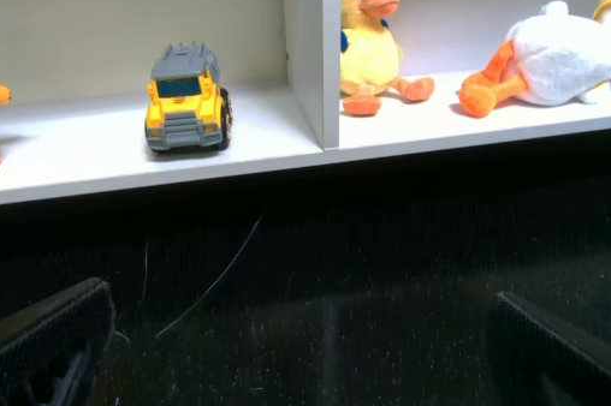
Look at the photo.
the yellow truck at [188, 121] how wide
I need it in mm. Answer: Approx. 66mm.
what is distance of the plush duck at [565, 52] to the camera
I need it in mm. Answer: Approx. 310mm.
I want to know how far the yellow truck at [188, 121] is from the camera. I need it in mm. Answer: Approx. 291mm.
